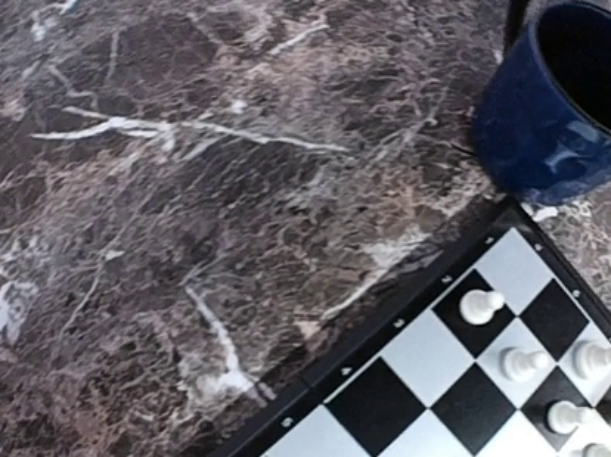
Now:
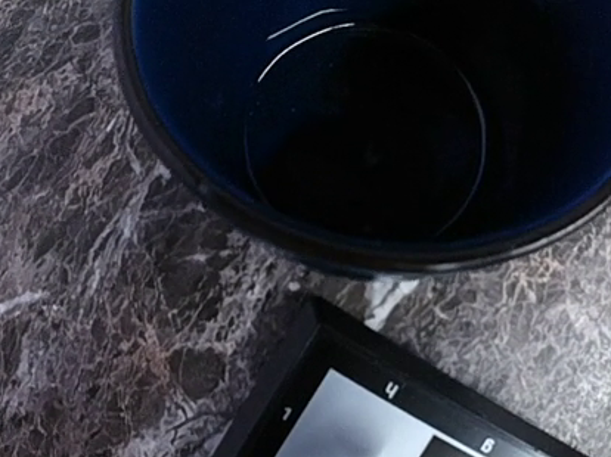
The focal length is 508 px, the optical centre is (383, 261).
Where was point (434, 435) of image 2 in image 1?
[553, 278]
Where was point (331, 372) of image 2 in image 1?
[512, 229]
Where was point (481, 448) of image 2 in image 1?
[573, 294]
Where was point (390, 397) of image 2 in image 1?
[537, 250]
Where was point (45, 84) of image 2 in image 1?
[366, 50]
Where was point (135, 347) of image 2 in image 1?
[396, 195]
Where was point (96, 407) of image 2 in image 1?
[361, 218]
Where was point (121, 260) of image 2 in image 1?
[400, 151]
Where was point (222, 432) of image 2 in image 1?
[435, 255]
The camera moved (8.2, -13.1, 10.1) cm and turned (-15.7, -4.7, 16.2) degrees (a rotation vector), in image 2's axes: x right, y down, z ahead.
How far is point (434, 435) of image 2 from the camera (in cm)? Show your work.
Same point in image 1: (553, 278)
Lens distortion: too large to triangulate
Depth ≈ 13.0 cm
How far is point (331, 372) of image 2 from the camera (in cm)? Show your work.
Same point in image 1: (512, 229)
Lens distortion: small
With the camera's turn undone = (512, 229) rotated by (15.7, 4.7, -16.2) degrees = (531, 37)
Parallax in y = 37 − 372 = -335 px
Pixels from centre = 37 − 261 = -224 px
Depth = (focal length × move down − pixels from centre × move ahead) ÷ parallax = (508 × (-13.1) − (-224) × 10.1) ÷ (-335) = (-6654.8 − (-2262.4)) ÷ (-335) = -4392.4 ÷ (-335) = 13.1 cm
